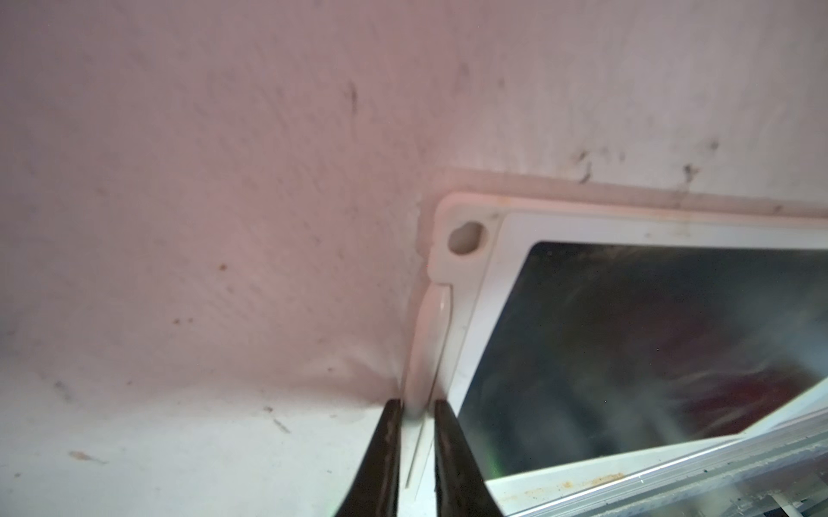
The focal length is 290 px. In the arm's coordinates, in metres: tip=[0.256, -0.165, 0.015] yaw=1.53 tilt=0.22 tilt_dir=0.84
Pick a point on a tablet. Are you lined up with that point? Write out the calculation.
Tablet: at (627, 358)
Spot straight below the gripper: (413, 411)
Error right in the image ≈ 0.076 m
Error up in the image ≈ 0.010 m
Image right, in the arm's axes = (cos(yaw), sin(yaw)) = (cos(1.53), sin(1.53)) = (0.041, 0.999)
Image up, in the arm's axes = (-sin(yaw), cos(yaw)) = (-0.999, 0.041)
Move = error right × image right + error up × image up = 0.076 × (0.041, 0.999) + 0.010 × (-0.999, 0.041) = (-0.007, 0.076) m
New position = tip + move = (0.256, -0.165) + (-0.007, 0.076) = (0.249, -0.089) m
Distance to move = √((-0.007)² + 0.076²) = 0.076 m
Lined up (within 0.02 m)? 0.076 ≥ 0.02, so no
